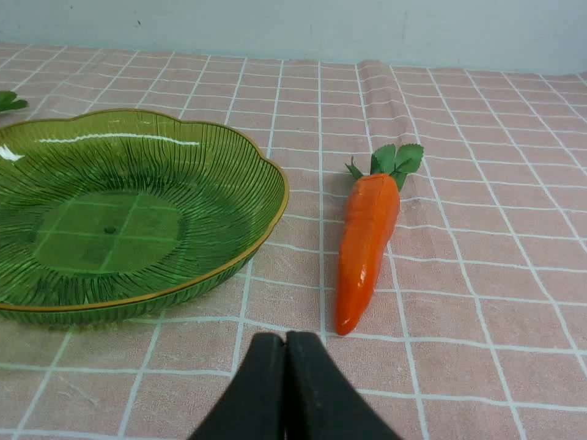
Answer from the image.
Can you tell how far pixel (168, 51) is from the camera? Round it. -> It's 72 cm away.
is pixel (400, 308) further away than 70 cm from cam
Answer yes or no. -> no
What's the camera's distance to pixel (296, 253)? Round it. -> That's 38 cm.
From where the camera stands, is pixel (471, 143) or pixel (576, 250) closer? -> Pixel (576, 250).
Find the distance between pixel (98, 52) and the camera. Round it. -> 71 cm or so.
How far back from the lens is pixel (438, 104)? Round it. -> Close to 62 cm.
